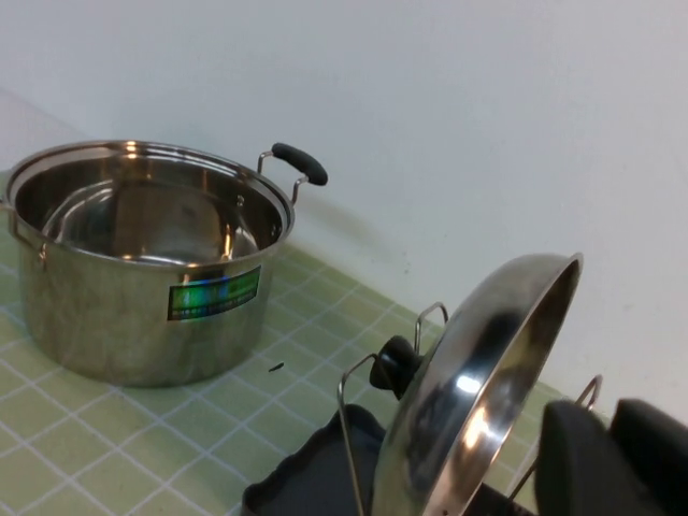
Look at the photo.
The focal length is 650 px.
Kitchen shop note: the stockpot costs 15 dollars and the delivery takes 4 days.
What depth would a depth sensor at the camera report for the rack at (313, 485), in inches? It's about 18.7 in away.
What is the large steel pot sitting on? a green tiled surface
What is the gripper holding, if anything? nothing
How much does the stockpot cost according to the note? The stockpot costs 15 dollars.
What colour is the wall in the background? white
